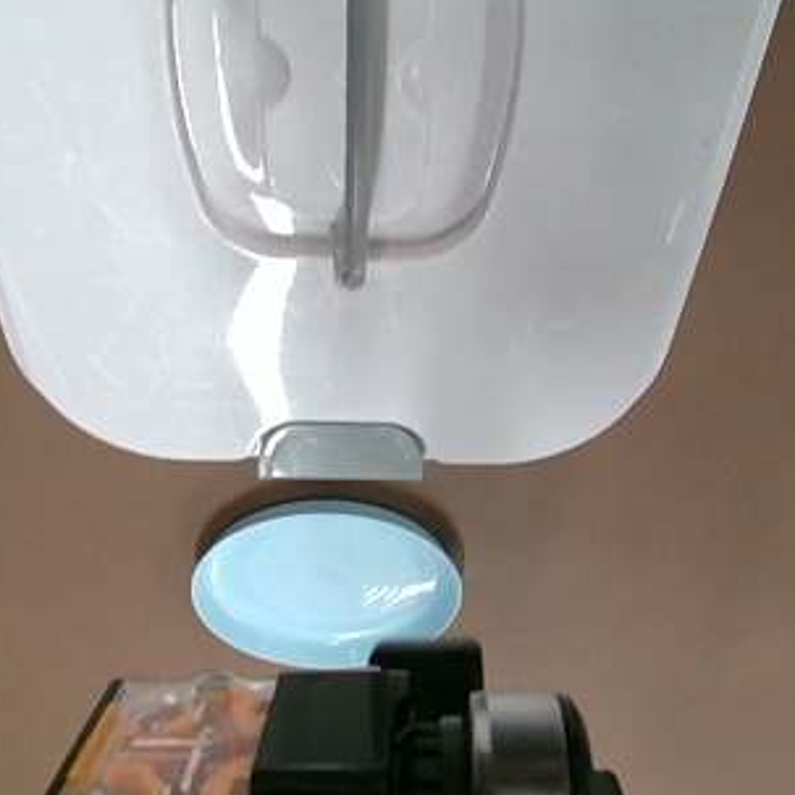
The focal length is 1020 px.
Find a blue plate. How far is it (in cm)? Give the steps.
Location: (316, 581)
Endpoints: (192, 585), (460, 585)
Span in pixels = 460 - 192 = 268 px
Actual span: about 18.3 cm
Depth = focal length * actual span / span in pixels = 1020 * 18.3 / 268 = 69.6 cm
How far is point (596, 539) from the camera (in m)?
0.688
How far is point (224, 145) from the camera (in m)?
0.304
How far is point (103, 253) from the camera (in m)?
0.328
